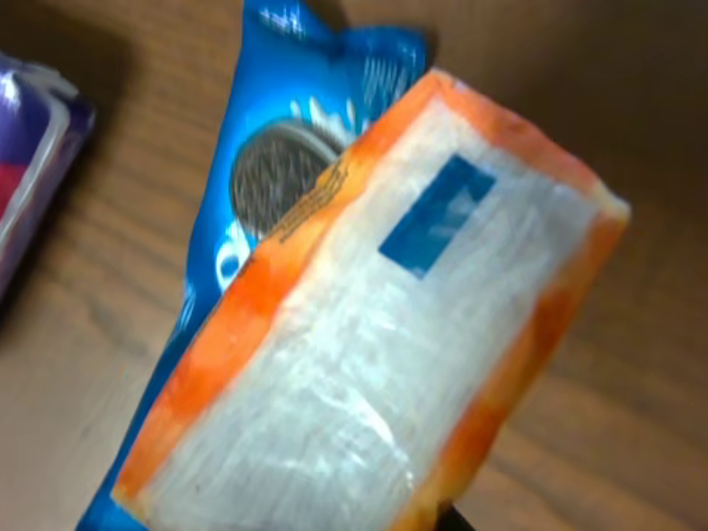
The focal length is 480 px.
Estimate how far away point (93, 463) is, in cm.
18.5
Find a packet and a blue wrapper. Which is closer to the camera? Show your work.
Packet: at (368, 354), depth ≈ 5.7 cm
Blue wrapper: at (322, 78), depth ≈ 14.2 cm
Comparison: 5.7 < 14.2
Closer to the camera: packet
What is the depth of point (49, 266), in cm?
18.6
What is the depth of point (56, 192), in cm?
18.4
